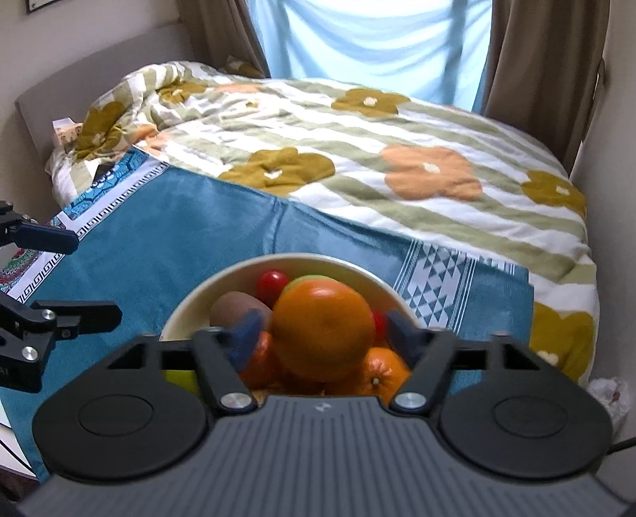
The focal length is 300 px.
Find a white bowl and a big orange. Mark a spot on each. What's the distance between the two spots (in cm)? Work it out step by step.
White bowl: at (189, 318), depth ≈ 21.5 cm
Big orange: at (323, 331), depth ≈ 12.7 cm
Gap in the image plane ≈ 10.9 cm
Depth gap = 21.5 − 12.7 = 8.8 cm
Total distance = √(gap in the image plane² + depth gap²) = √(10.9² + 8.8²) = 14.0 cm
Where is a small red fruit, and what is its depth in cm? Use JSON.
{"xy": [272, 282], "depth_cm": 23.3}
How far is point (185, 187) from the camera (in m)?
0.39
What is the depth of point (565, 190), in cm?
64.5
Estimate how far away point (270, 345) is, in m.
0.16
